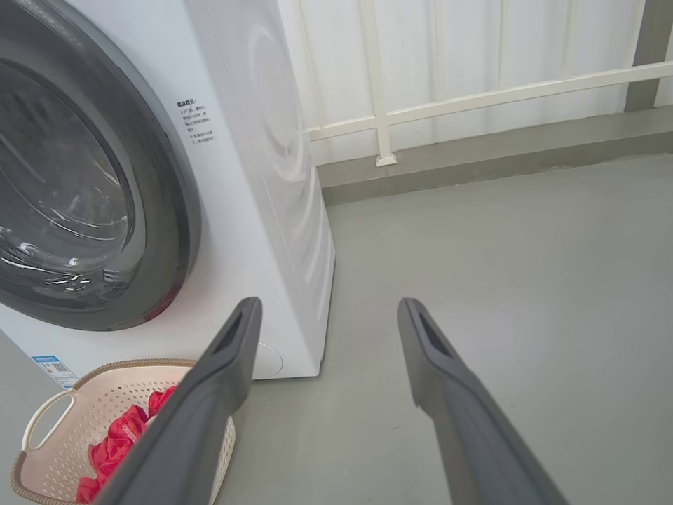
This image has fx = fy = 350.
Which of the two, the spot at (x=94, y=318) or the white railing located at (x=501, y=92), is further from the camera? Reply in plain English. The white railing located at (x=501, y=92).
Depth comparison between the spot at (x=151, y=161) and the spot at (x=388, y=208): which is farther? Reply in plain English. My answer is the spot at (x=388, y=208).
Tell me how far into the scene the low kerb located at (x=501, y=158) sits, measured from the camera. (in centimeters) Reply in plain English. The low kerb located at (x=501, y=158) sits about 122.6 cm away.
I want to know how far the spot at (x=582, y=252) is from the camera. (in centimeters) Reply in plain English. It's 84.3 cm away.
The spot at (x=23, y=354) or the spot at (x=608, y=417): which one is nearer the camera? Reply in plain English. The spot at (x=608, y=417) is closer.
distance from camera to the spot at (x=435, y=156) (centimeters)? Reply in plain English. That's 135.8 cm.
